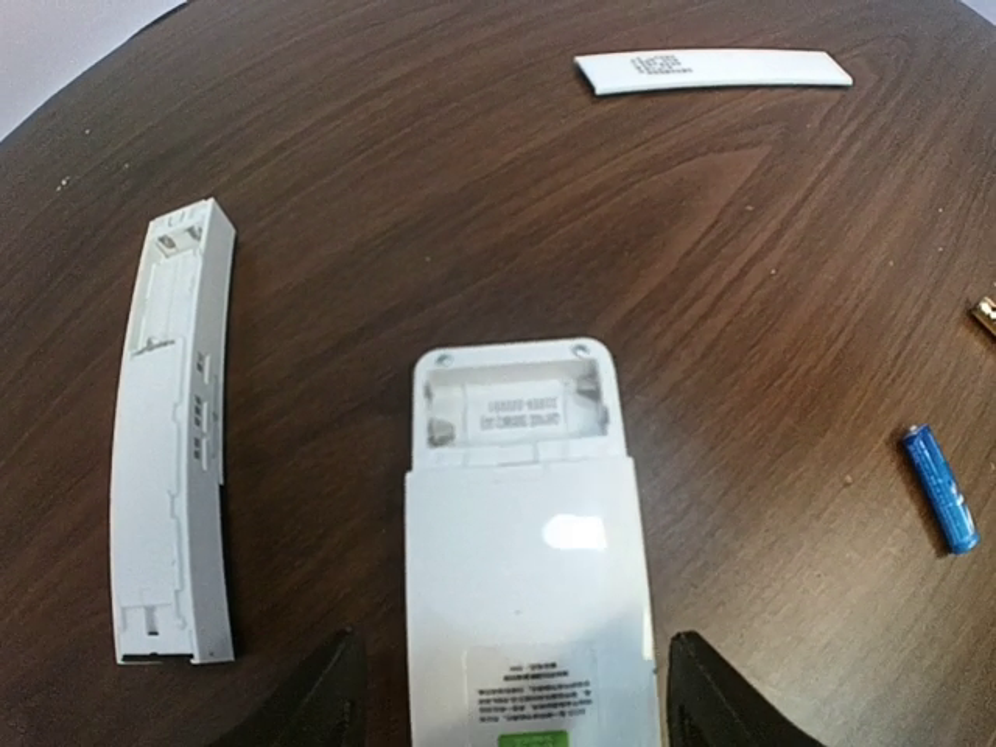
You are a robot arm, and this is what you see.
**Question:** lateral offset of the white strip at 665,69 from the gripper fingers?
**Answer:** 6.6 cm to the right

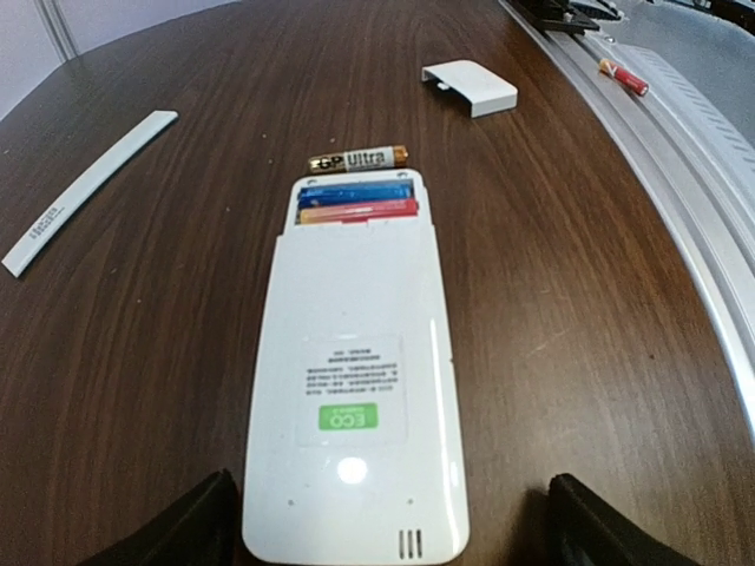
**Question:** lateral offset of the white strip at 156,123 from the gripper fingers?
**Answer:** 16.2 cm to the left

